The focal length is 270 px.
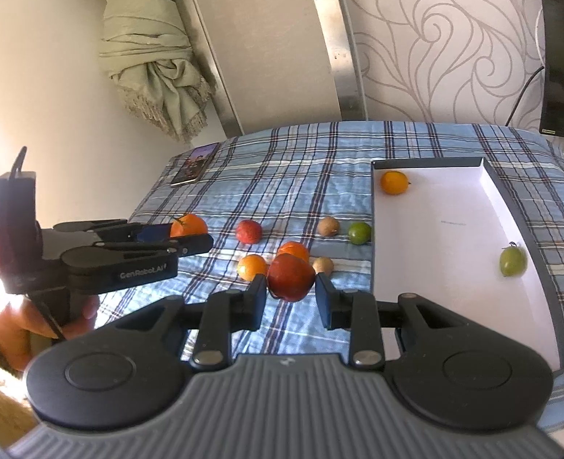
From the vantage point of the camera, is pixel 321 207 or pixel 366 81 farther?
pixel 366 81

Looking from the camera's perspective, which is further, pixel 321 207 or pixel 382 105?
pixel 382 105

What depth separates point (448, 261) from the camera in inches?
9.77

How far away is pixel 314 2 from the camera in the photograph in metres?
0.409

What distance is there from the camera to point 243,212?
1.363 ft

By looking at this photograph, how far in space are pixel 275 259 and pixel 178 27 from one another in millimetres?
662

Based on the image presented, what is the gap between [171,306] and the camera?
80 mm

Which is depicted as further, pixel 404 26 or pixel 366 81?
pixel 366 81

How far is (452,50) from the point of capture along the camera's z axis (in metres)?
0.411

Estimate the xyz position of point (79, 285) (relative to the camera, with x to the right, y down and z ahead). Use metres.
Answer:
(-0.128, 0.038, 0.134)

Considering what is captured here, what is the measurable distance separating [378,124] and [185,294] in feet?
1.463

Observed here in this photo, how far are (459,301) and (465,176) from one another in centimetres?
19.7

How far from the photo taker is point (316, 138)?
0.505 m

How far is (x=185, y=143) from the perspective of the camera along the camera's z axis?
0.665 m

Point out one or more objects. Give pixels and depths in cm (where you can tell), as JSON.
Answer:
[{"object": "small yellow-orange fruit", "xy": [250, 266], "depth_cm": 30.1}, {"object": "red fruit", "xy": [290, 276], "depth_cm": 13.8}, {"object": "green fruit", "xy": [513, 261], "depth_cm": 19.2}, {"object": "lime", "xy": [359, 231], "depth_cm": 29.7}, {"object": "grey tray", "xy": [372, 208]}]

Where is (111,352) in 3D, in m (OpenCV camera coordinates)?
(-0.042, 0.031, 0.052)

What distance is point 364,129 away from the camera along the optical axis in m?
0.477

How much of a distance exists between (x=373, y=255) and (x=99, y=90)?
695 millimetres
